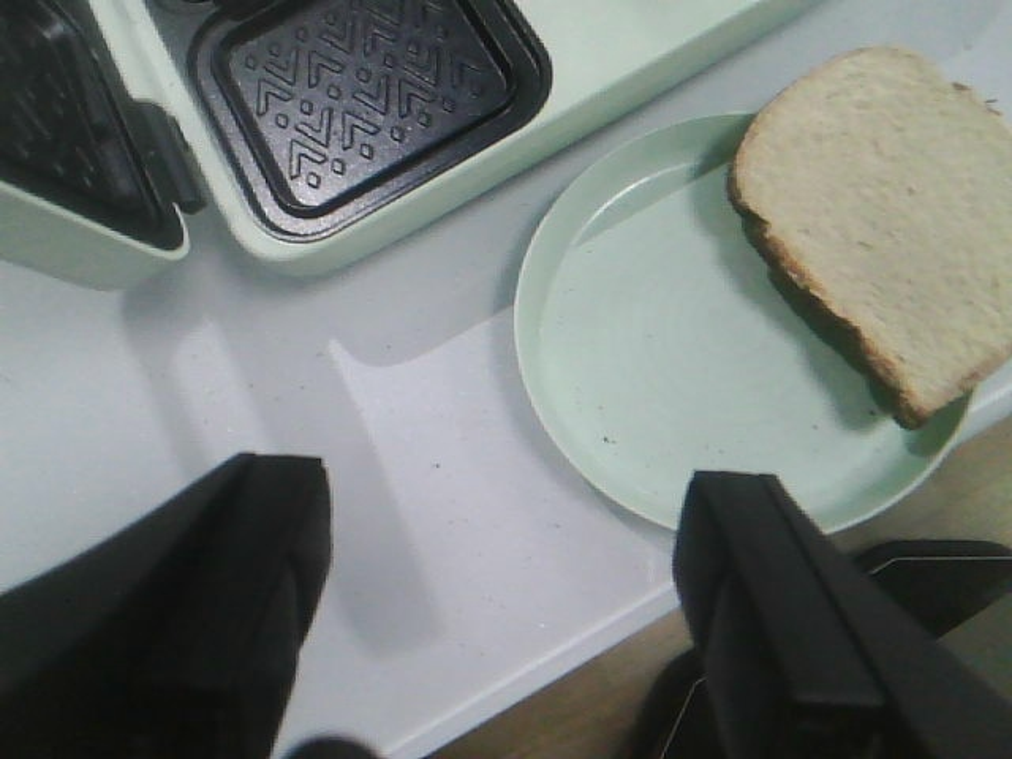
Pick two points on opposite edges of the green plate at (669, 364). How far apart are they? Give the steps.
Actual size ≈ 17.8 cm
Opposite edges: (575, 180), (844, 527)
Size in the image = √((844 − 575)² + (527 − 180)²) = 439 px
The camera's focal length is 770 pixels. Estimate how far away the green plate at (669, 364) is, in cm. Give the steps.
Depth = focal length × actual size ÷ size in the image = 770 × 17.8 ÷ 439 = 31.2 cm
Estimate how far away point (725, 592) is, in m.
0.094
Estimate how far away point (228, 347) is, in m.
0.368
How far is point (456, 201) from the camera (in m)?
0.333
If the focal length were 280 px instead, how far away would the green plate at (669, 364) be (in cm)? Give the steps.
Depth = focal length × actual size ÷ size in the image = 280 × 17.8 ÷ 439 = 11.4 cm
